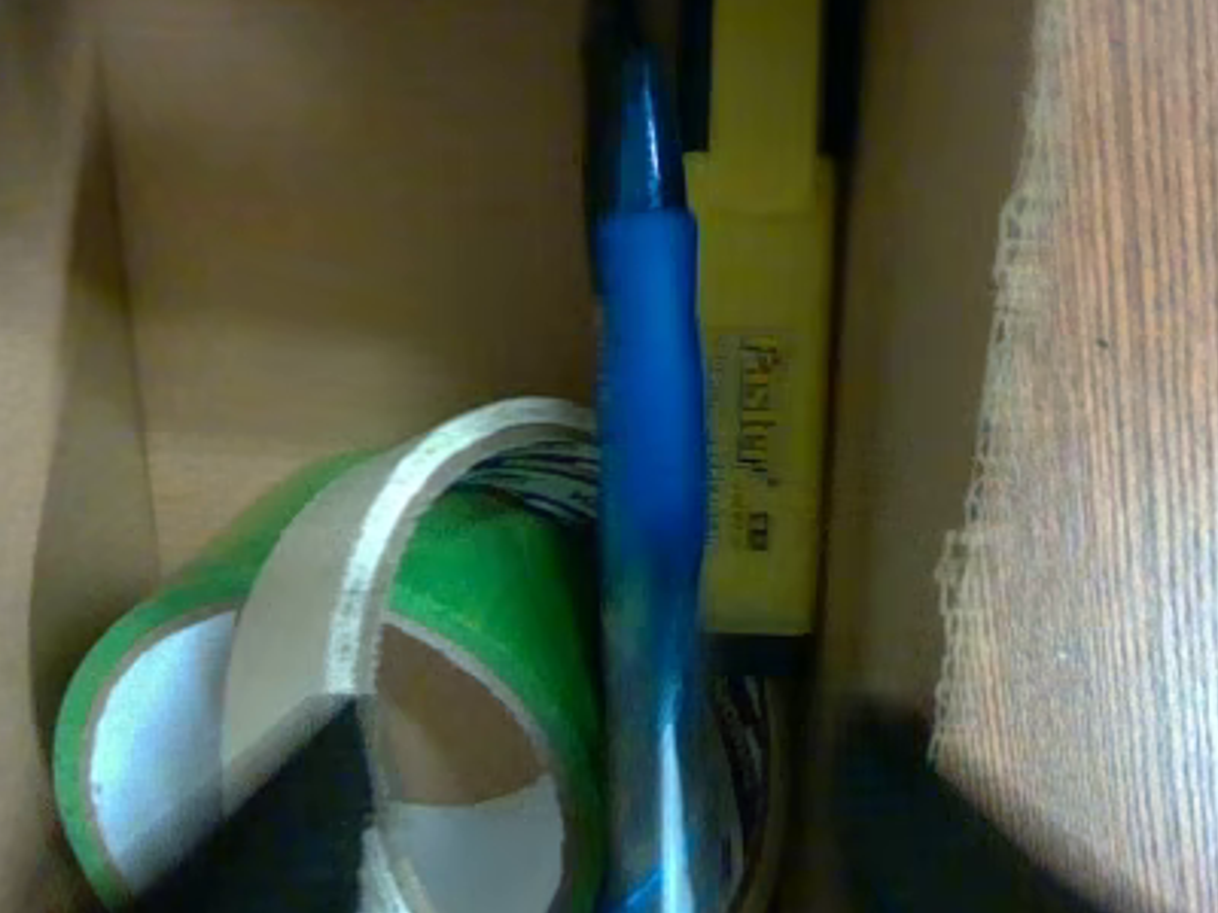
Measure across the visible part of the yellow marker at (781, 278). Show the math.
Actual span ≈ 1.9 cm
Endpoints: (701, 278), (829, 278)
Span in the image = 829 - 701 = 128 px
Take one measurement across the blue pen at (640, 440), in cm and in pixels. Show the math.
Actual span ≈ 1.5 cm
Endpoints: (601, 441), (704, 440)
Span in the image = √((704 - 601)² + (441 - 440)²) = 103 px
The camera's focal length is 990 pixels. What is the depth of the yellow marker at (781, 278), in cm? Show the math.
Distance from the camera = focal length · actual span / span in the image = 990 · 1.9 / 128 = 14.7 cm
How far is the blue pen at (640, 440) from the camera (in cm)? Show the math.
Distance from the camera = focal length · actual span / span in the image = 990 · 1.5 / 103 = 14.4 cm
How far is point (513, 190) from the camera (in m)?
0.170
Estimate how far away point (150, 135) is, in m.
0.174
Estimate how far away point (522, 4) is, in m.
0.161
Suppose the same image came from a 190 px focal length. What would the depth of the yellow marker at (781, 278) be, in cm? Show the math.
Distance from the camera = focal length · actual span / span in the image = 190 · 1.9 / 128 = 2.8 cm
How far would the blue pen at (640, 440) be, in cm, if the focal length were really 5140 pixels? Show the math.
Distance from the camera = focal length · actual span / span in the image = 5140 · 1.5 / 103 = 74.9 cm
